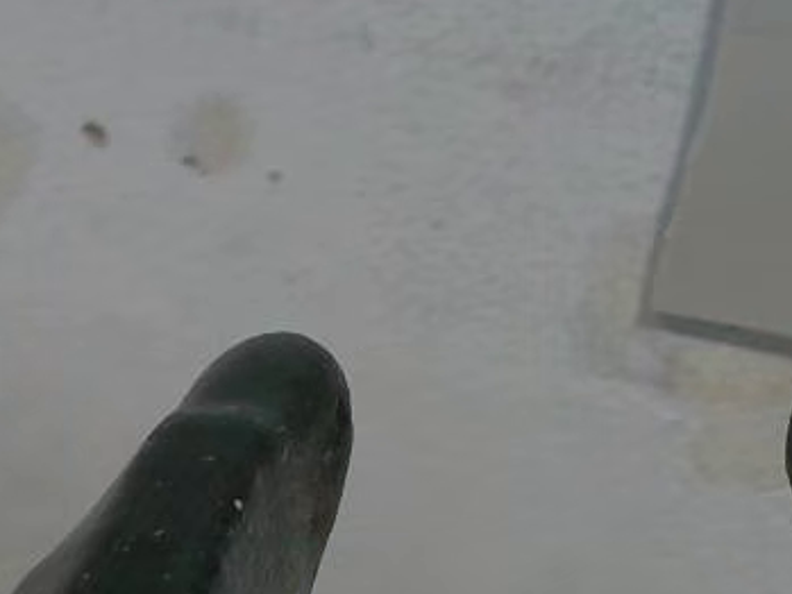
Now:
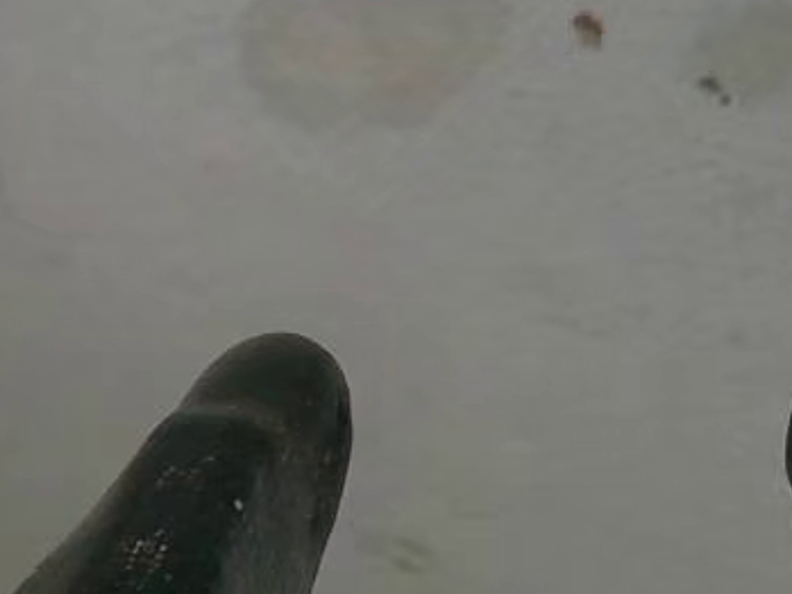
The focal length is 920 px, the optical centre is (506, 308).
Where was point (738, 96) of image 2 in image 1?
[211, 168]
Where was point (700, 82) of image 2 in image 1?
[182, 161]
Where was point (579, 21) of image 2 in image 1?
[87, 128]
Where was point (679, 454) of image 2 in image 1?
hidden
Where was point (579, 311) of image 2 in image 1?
[151, 351]
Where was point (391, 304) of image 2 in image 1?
[12, 369]
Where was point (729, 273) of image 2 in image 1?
[245, 302]
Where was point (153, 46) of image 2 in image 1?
out of view
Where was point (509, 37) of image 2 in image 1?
[41, 146]
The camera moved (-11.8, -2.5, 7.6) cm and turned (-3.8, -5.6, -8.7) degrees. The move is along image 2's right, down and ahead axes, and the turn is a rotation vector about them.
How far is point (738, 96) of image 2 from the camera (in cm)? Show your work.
In image 1: (211, 168)
Lens distortion: small
Corrected for the turn = (211, 168) rotated by (3.8, 5.6, 8.7) degrees = (332, 73)
Parallax in x = 332 - 738 = -406 px
Pixels from centre = 332 - 506 = -174 px
Depth = (focal length * move right - pixels from centre * move ahead) / parallax = (920 * (-11.8) - (-174) * 7.6) / (-406) = (-10856 - (-1322.4)) / (-406) = -9533.6 / (-406) = 23.5 cm
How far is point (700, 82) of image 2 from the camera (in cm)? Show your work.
In image 1: (182, 161)
Lens distortion: small
Corrected for the turn = (182, 161) rotated by (3.8, 5.6, 8.7) degrees = (306, 63)
Parallax in x = 306 - 700 = -394 px
Pixels from centre = 306 - 506 = -200 px
Depth = (focal length * move right - pixels from centre * move ahead) / parallax = (920 * (-11.8) - (-200) * 7.6) / (-394) = (-10856 - (-1520)) / (-394) = -9336 / (-394) = 23.7 cm
